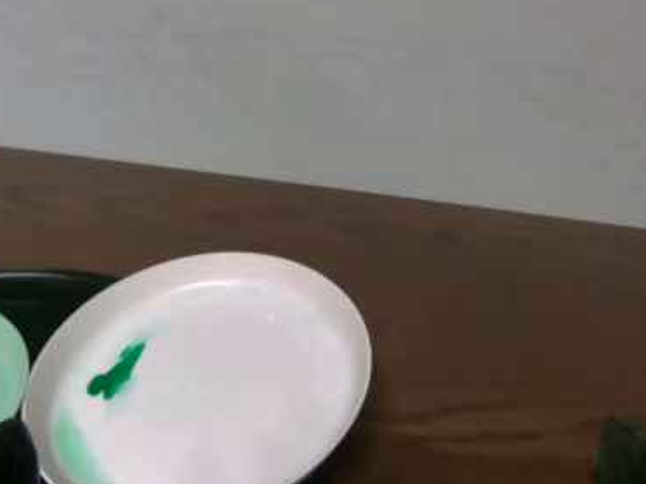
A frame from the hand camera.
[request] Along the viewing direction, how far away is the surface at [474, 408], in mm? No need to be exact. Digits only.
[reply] 346
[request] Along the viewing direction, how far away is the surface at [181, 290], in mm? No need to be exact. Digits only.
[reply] 355
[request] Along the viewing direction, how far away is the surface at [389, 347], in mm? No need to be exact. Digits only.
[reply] 391
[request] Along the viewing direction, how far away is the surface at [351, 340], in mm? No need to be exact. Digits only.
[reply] 310
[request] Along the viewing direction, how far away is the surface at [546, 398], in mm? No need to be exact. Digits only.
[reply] 360
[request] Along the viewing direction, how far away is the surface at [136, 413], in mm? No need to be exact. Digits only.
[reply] 301
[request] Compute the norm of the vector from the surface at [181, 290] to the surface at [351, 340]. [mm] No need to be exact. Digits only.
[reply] 117
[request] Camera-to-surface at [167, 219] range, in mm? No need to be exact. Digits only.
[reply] 525
